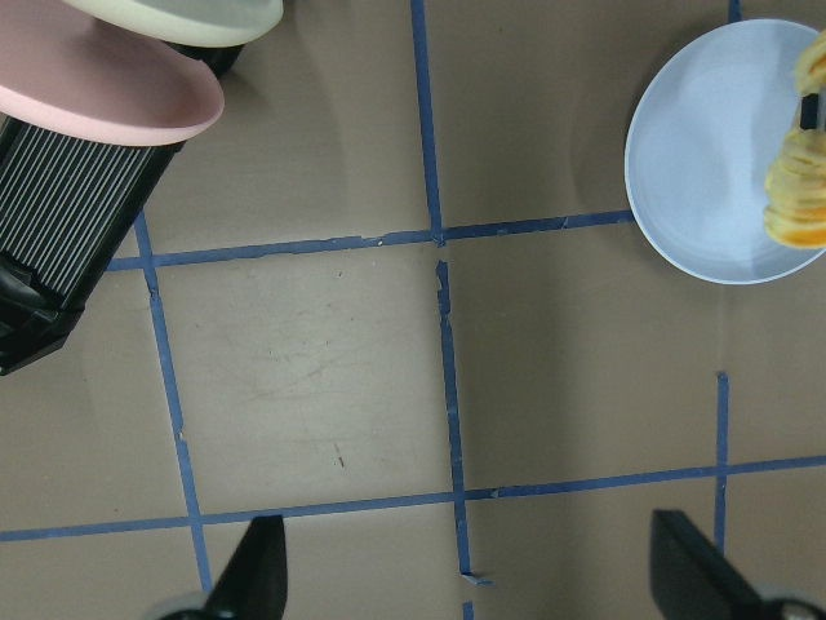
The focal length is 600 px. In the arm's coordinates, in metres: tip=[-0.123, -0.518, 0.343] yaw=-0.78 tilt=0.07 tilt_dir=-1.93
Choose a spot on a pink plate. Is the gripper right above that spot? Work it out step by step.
Pink plate: pixel (84, 78)
Spot straight below the gripper: (422, 307)
Offset right in the picture ≈ -0.201 m
Offset up in the picture ≈ 0.164 m
Picture right, in the arm's axes = (cos(yaw), sin(yaw)) = (cos(-0.78), sin(-0.78)) = (0.711, -0.703)
Picture up, in the arm's axes = (-sin(yaw), cos(yaw)) = (0.703, 0.711)
Move = offset right × picture right + offset up × picture up = -0.201 × (0.711, -0.703) + 0.164 × (0.703, 0.711) = (-0.028, 0.258) m
Goal = tip + move = (-0.123, -0.518) + (-0.028, 0.258) = (-0.151, -0.260) m
Length of the move = √((-0.028)² + 0.258²) = 0.260 m
Lined up (within 0.02 m)? 0.260 ≥ 0.02, so no
